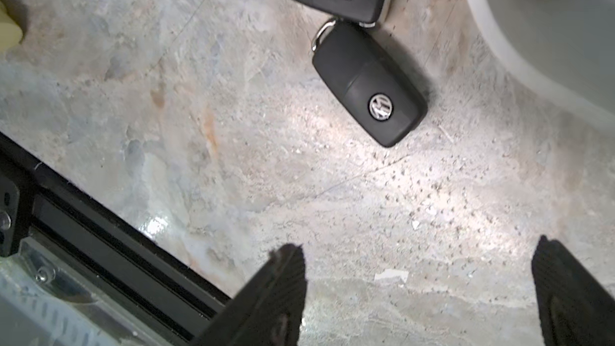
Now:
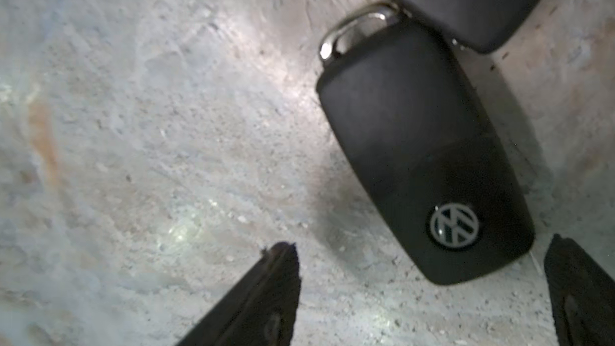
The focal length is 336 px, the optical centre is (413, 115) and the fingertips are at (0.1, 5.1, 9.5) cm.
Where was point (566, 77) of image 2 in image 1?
[424, 28]
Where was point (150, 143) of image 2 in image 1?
[253, 121]
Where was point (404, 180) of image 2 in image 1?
[353, 89]
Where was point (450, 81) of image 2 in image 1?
[363, 43]
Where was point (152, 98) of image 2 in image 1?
[252, 97]
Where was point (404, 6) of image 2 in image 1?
[338, 16]
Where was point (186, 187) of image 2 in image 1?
[271, 140]
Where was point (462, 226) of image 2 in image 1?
[384, 106]
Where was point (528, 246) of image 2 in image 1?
[424, 114]
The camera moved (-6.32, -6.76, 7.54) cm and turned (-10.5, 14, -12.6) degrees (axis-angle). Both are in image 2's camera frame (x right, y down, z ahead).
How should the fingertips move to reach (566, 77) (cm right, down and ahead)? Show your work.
In image 1: (424, 28)
Lens distortion: small
With the camera's turn undone = (424, 28) rotated by (10.5, -14, 12.6) degrees = (367, -48)
Shift in x = 367 − 566 = -199 px
Pixels from centre = 367 − 413 = -46 px
Depth = (focal length × move right − pixels from centre × move ahead) ÷ shift = (336 × (-6.32) − (-46) × 7.54) ÷ (-199) = (-2123.52 − (-346.84)) ÷ (-199) = -1776.68 ÷ (-199) = 8.9 cm
Right of the camera = (x − centre x) × depth ÷ focal length = (566 − 413) × 8.9 ÷ 336 = 4.1 cm
Down from the camera = (y − centre y) × depth ÷ focal length = (77 − 115) × 8.9 ÷ 336 = -1.0 cm
From the fingertips = (right, down, depth) − fingertips = (4.1, -1.0, 8.9) − (0.1, 5.1, 9.5) = (4.0, -6.1, -0.6) cm
Between the fingers? no
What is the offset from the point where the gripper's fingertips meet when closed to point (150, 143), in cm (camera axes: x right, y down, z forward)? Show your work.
In image 1: (253, 121)
Lens distortion: small
With the camera's turn undone = (253, 121) rotated by (10.5, -14, 12.6) degrees = (141, 2)
Shift in y = 2 − 143 = -141 px
Pixels from centre = 2 − 115 = -113 px
Depth = (focal length × move down − pixels from centre × move ahead) ÷ shift = (336 × (-6.76) − (-113) × 7.54) ÷ (-141) = (-2271.36 − (-852.02)) ÷ (-141) = -1419.34 ÷ (-141) = 10.1 cm
Right of the camera = (x − centre x) × depth ÷ focal length = (150 − 413) × 10.1 ÷ 336 = -7.9 cm
Down from the camera = (y − centre y) × depth ÷ focal length = (143 − 115) × 10.1 ÷ 336 = 0.8 cm
From the fingertips = (right, down, depth) − fingertips = (-7.9, 0.8, 10.1) − (0.1, 5.1, 9.5) = (-8.0, -4.3, 0.6) cm
Between the fingers? no
